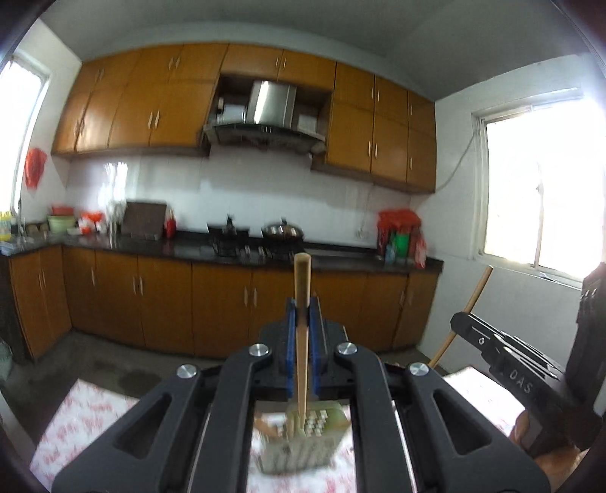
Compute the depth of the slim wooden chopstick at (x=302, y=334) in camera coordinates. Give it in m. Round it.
0.1 metres
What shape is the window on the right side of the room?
Roughly rectangular.
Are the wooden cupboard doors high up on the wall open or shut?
The upper cupboard doors are shut.
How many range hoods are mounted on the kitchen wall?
There is one range hood.
